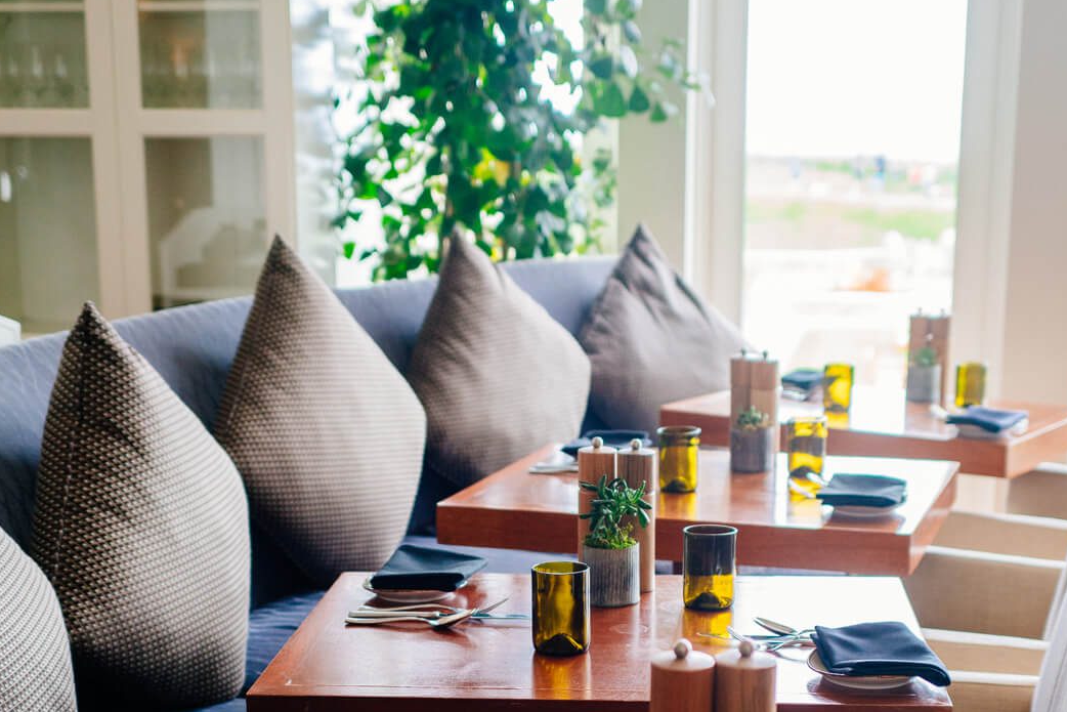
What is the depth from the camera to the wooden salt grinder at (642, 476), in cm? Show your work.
Edge pixels: (637, 440), (641, 594)
Actual size parallel to the image plane ≈ 19.7 cm
Apparent size = √((641 − 637)² + (594 − 440)²) = 154 px
Focal length ≈ 1610 px
Depth = focal length × actual size / apparent size = 1610 × 19.7 / 154 = 206.0 cm
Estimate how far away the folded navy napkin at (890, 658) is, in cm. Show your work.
Edge pixels: (816, 655), (945, 667)
Actual size parallel to the image plane ≈ 13.3 cm
Apparent size = √((945 − 816)² + (667 − 655)²) = 130 px
Depth = focal length × actual size / apparent size = 1610 × 13.3 / 130 = 164.7 cm
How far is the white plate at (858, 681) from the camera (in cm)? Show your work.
Edge pixels: (807, 658), (908, 688)
Actual size parallel to the image plane ≈ 10.5 cm
Apparent size = √((908 − 807)² + (688 − 658)²) = 105 px
Depth = focal length × actual size / apparent size = 1610 × 10.5 / 105 = 161.0 cm
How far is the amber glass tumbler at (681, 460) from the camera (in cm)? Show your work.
Edge pixels: (679, 426), (679, 494)
Actual size parallel to the image plane ≈ 10.1 cm
Apparent size = 494 − 426 = 68 px
Depth = focal length × actual size / apparent size = 1610 × 10.1 / 68 = 239.1 cm
